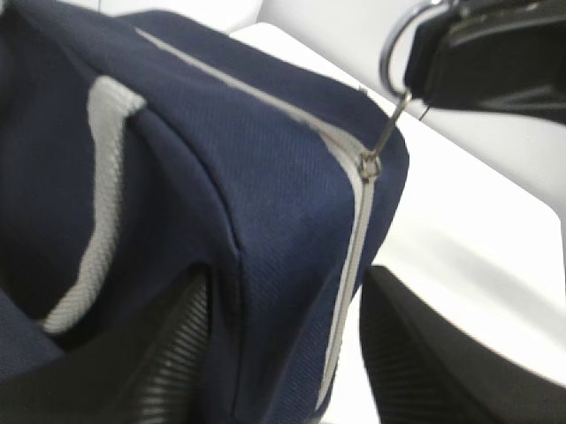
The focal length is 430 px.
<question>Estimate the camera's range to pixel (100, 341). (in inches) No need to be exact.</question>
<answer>Roughly 3 inches from the viewpoint.</answer>
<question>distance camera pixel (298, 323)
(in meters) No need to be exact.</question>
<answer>Around 0.13 meters.</answer>
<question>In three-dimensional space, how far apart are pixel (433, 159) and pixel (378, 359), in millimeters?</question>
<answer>That's roughly 609 millimeters.</answer>
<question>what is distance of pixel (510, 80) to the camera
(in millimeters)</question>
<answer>The camera is 135 millimeters from pixel (510, 80).</answer>
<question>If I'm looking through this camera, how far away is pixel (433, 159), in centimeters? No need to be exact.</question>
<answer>Looks like 67 centimeters.</answer>
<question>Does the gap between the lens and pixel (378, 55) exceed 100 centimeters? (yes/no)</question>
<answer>no</answer>
